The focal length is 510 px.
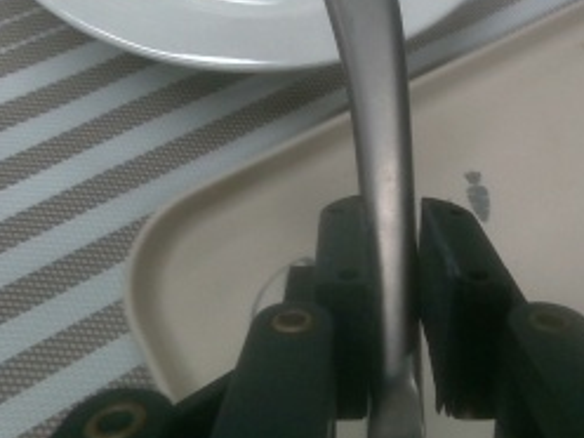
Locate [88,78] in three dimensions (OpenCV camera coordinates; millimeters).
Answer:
(-78, -54, 204)

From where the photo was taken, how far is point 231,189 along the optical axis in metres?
0.18

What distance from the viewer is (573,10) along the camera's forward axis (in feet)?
0.66

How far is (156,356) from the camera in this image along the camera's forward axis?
0.16 meters

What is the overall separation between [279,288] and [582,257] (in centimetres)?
11.1

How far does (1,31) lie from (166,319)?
0.14 m

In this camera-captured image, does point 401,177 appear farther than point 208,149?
No

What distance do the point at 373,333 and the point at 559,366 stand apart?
0.03 meters

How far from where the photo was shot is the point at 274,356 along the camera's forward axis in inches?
2.56

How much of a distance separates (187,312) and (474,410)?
112mm

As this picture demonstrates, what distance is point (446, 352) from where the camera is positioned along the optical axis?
0.245ft

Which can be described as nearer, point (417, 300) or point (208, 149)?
point (417, 300)

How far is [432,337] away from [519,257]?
112mm

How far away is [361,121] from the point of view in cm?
9.5

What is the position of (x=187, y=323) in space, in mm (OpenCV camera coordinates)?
(-33, 34, 169)

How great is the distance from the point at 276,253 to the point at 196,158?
0.157ft

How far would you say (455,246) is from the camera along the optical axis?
0.265 feet

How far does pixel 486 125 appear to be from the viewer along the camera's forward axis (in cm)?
19.4

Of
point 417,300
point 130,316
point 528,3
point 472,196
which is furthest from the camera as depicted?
point 528,3

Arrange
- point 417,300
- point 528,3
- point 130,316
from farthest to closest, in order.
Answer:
point 528,3
point 130,316
point 417,300

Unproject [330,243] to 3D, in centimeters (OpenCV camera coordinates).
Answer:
(0.7, 0.4, 8.7)

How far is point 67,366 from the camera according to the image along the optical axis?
6.61 inches

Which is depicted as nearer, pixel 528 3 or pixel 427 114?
pixel 427 114
